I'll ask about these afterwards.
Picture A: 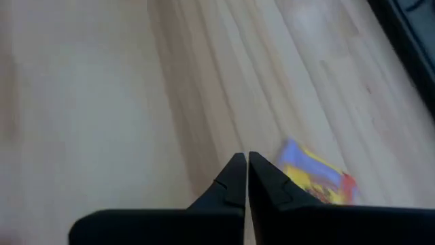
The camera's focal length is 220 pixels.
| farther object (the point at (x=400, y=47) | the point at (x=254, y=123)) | The point at (x=400, y=47) |
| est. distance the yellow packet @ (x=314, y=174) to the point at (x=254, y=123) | 3 inches |
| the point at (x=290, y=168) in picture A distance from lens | 8 inches |
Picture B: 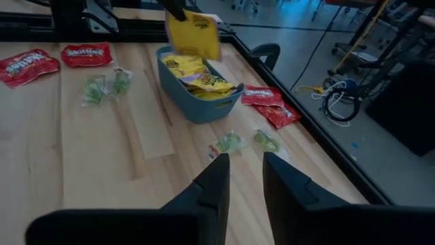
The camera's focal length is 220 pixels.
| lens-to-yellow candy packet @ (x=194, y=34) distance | 11 inches |
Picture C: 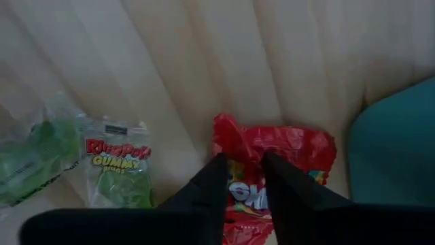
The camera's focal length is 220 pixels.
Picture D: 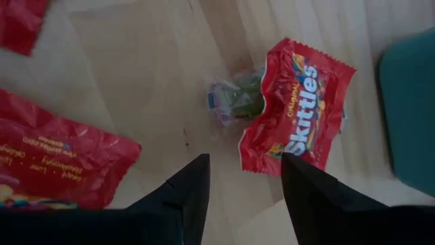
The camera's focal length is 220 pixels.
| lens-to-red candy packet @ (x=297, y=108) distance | 5 inches |
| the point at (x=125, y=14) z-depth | 5 inches |
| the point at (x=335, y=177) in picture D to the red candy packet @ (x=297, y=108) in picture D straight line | 4 inches |
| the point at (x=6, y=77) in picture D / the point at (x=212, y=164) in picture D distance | 4 inches |
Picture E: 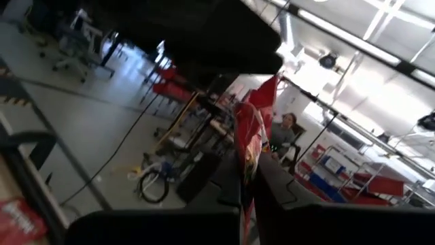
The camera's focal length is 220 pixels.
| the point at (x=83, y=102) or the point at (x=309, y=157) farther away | The point at (x=309, y=157) |
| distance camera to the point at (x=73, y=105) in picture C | 4 inches |
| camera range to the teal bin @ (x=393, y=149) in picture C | 4 inches |
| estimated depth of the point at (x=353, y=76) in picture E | 152 inches |
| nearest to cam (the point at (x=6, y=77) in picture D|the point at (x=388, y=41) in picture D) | The point at (x=6, y=77) in picture D |
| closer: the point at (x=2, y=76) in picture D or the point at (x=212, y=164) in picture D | The point at (x=2, y=76) in picture D |
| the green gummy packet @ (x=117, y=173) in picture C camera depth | 4 inches |
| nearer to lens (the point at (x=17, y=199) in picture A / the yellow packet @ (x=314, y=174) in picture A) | The point at (x=17, y=199) in picture A |
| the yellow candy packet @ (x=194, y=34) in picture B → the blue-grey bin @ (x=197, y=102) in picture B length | 4 inches |
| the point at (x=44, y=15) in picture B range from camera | 17 inches |
